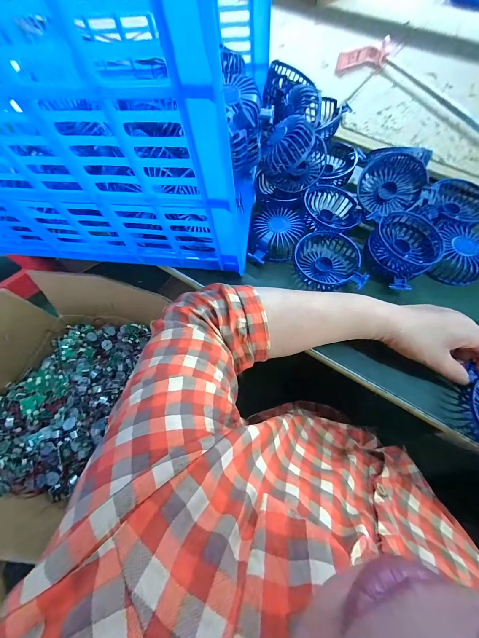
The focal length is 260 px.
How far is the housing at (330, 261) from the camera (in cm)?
37.9
